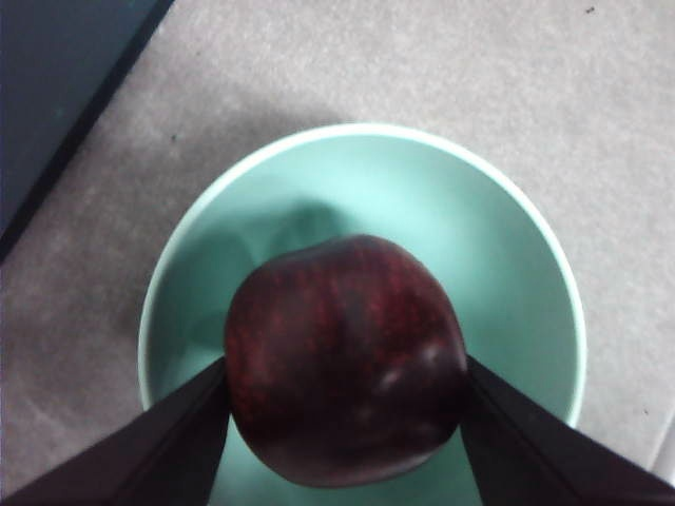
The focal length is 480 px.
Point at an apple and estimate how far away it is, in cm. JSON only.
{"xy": [345, 358], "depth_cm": 9.7}
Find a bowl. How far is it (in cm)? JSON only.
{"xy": [397, 183], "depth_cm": 15.5}
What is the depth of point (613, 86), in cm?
20.2
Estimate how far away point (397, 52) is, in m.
0.195
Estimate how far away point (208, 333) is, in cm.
15.5
